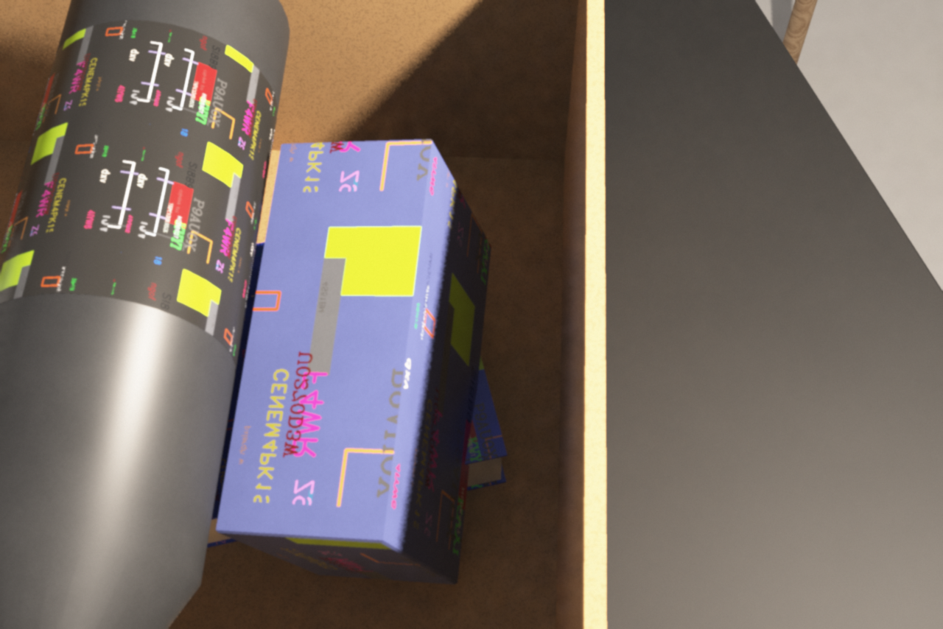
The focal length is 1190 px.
How much is the distance from the box at 360,366 to the surface at 620,542 (millimetres)? Number only.
=> 157
Estimate how far from the lens the box at 360,366 is. Measure in millimetres. Number only.
=> 416
Camera-to-surface at 635,225 range (millimetres)? Number only.
=> 591
The surface at 631,227: how much farther than the surface at 194,540 (millimetres)? Number only.
=> 208
what is distance of the surface at 370,146 to the camera
Measure in millimetres. Number only.
=> 447
Could you tell me how far apart the surface at 444,550 and the surface at 370,146 really are (millimetres)? Number only.
=> 158
Say whether the surface at 444,550 is located less than 1000 millimetres from the camera that shot this.
=> yes
How far does the camera sit from the surface at 17,160 (millimetres)? Number only.
=> 613
